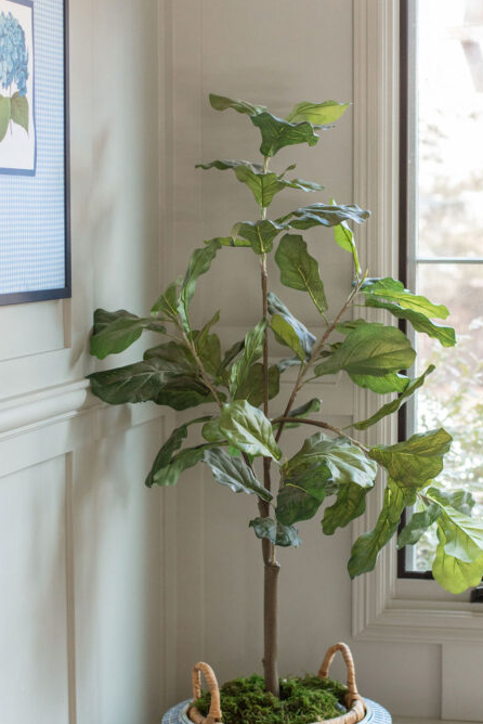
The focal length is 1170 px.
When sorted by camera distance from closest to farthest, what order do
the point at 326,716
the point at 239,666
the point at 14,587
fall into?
the point at 14,587
the point at 326,716
the point at 239,666

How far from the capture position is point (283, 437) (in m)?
2.81

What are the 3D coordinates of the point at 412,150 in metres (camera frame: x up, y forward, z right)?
(0.50, 2.78, 0.41)

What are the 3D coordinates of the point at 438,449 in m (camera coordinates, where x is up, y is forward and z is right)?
(-0.17, 2.31, 0.39)

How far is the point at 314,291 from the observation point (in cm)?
250

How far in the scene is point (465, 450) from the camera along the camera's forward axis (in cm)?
280

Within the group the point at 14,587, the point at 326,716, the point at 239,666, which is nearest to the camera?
the point at 14,587

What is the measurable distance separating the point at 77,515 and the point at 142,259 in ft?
2.21

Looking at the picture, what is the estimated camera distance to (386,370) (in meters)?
2.38

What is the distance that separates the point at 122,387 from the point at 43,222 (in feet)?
1.27

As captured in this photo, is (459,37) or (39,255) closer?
(39,255)

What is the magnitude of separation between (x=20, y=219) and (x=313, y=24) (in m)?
1.08

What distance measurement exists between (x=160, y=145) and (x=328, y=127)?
0.47 m

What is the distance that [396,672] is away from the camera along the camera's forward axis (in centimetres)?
281

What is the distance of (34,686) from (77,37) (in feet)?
4.03

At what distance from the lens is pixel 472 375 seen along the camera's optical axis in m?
2.80

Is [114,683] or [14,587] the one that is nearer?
[14,587]

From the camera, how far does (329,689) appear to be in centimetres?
257

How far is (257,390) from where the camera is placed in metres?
2.54

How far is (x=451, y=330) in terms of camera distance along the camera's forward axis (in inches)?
94.9

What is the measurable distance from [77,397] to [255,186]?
578 millimetres

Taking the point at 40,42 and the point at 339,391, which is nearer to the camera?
the point at 40,42

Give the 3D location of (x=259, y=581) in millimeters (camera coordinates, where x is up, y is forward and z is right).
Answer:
(-540, 2857, 44)
